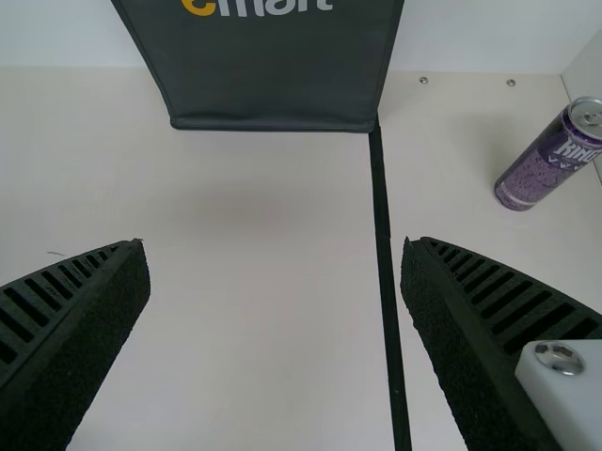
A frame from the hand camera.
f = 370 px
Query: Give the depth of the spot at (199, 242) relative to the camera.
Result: 46.5 cm.
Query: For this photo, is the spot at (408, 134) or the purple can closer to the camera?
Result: The purple can.
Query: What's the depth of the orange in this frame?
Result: I can't answer that: there isn't an orange in the photo.
